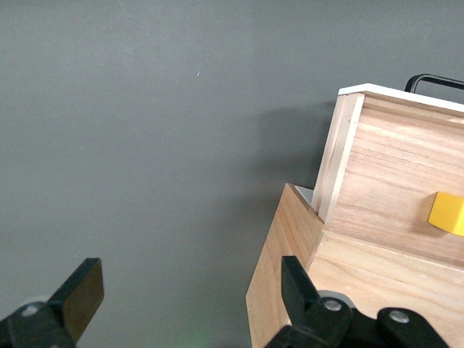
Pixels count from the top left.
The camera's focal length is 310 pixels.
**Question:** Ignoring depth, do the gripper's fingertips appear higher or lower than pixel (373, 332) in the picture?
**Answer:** The gripper's fingertips are higher in the picture.

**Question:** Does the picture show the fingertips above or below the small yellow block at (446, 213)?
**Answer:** The fingertips appear below the small yellow block at (446, 213) in the picture.

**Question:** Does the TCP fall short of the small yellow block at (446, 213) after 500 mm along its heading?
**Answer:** no

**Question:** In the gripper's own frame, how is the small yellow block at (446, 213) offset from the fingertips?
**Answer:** Move the gripper 13.1 in to the right, 1.3 in down and 10.0 in forward.

